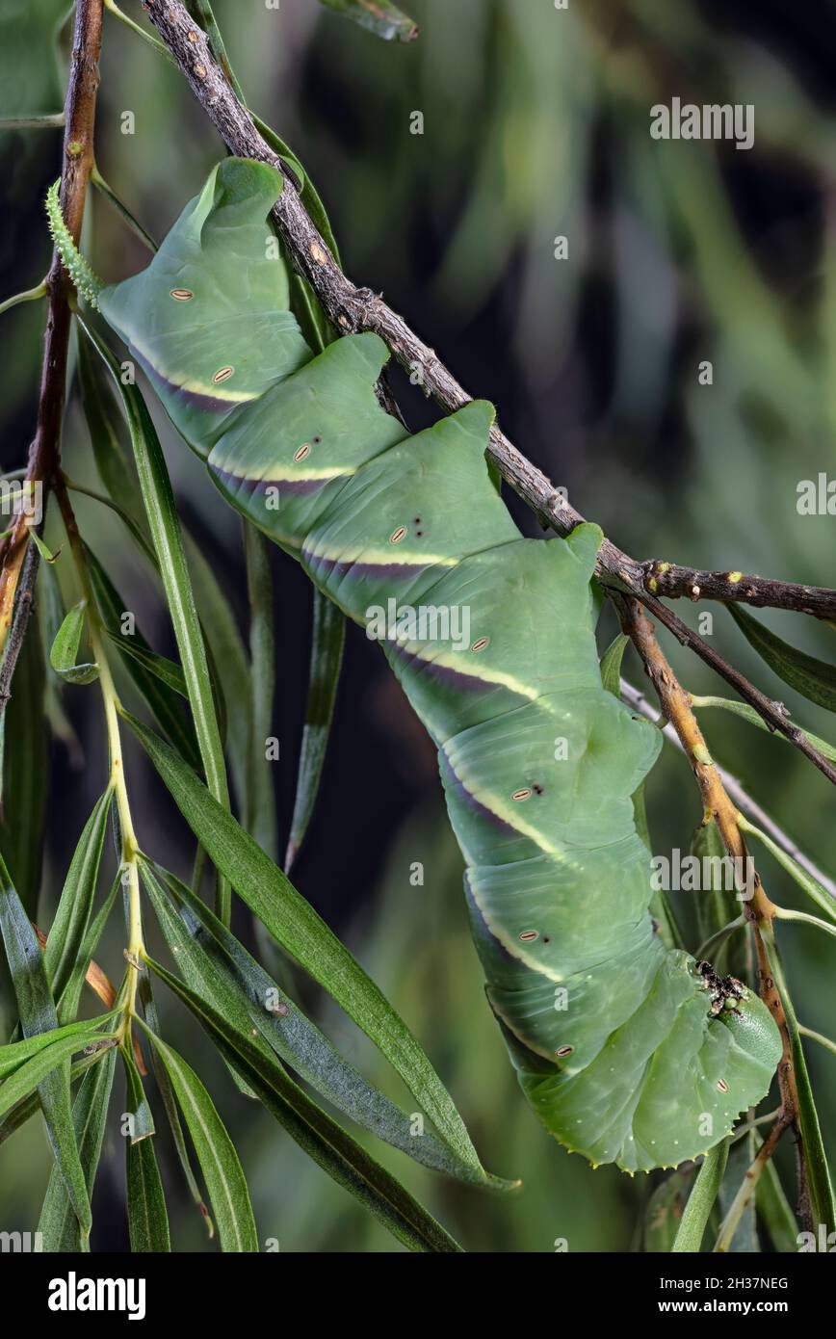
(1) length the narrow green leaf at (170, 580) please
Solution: ~4.6 cm
